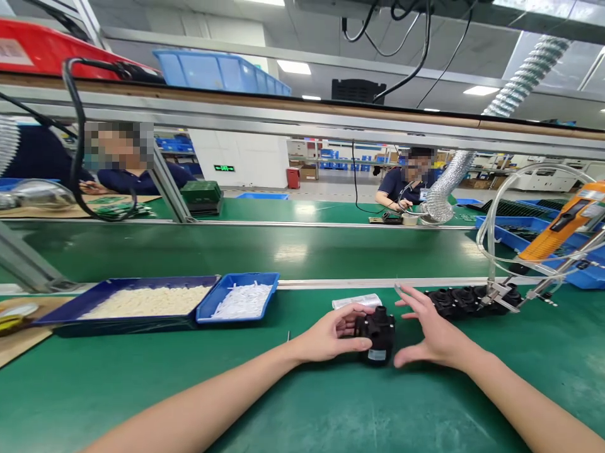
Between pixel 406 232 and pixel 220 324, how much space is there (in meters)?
0.823

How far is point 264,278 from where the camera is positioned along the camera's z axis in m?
0.552

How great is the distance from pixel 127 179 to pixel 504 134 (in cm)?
193.1

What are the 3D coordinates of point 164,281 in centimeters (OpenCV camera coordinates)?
(-30.4, 17.2, 58.7)

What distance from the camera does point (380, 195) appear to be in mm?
1214

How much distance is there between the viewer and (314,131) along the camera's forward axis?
0.348 meters

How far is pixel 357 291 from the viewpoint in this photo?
0.494 meters

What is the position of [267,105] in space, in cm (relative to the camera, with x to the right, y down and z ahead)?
(-4.6, -24.2, 32.8)

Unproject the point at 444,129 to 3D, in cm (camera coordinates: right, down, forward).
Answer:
(24.0, -22.7, 28.7)

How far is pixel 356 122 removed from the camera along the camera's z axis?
0.315m

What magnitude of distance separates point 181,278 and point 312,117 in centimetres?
54.8

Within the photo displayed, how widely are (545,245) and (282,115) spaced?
0.509 m

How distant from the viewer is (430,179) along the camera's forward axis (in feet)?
3.846

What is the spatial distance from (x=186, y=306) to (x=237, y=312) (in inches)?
4.58

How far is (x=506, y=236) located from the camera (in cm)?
62.2

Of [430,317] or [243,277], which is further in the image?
[243,277]

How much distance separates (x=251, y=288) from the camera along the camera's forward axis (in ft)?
1.766

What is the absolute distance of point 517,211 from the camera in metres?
0.820

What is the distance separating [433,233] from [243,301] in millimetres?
873

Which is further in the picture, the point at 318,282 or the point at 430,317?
the point at 318,282
